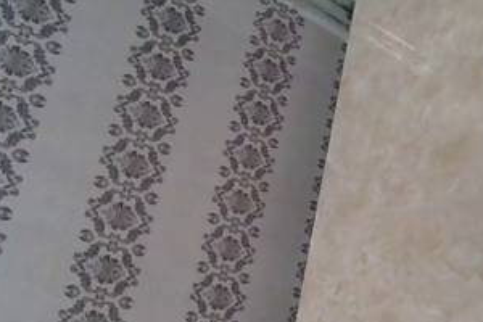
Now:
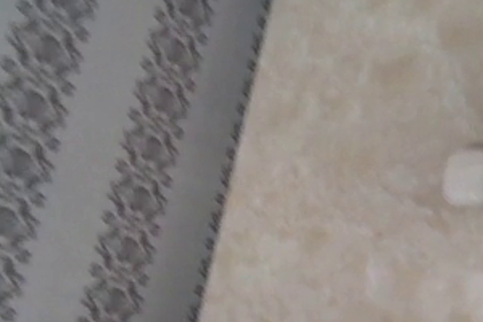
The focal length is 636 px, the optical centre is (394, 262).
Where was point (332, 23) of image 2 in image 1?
[392, 115]
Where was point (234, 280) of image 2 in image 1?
out of view
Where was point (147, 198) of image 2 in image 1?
[226, 297]
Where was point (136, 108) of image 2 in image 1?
[214, 212]
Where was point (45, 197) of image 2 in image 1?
[133, 300]
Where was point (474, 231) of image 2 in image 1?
out of view
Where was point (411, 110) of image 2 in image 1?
[471, 187]
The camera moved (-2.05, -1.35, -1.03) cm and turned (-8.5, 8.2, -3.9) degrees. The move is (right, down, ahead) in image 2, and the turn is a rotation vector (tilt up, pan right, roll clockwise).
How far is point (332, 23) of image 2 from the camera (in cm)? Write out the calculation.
In image 1: (392, 115)
Lens distortion: small
Without the rotation = (392, 115) rotated by (8.5, -8.2, 3.9) degrees = (312, 6)
Parallax in x = 312 - 332 = -20 px
Pixels from centre = 312 - 394 = -82 px
Depth = (focal length * move right - pixels from centre * move ahead) / parallax = (636 * (-2.05) - (-82) * (-1.03)) / (-20) = (-1303.8 - 84.46) / (-20) = -1388.26 / (-20) = 69.4 cm
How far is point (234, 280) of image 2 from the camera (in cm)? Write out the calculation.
In image 1: out of view, so can't triangulate
Depth by eye ≈ 70.1 cm
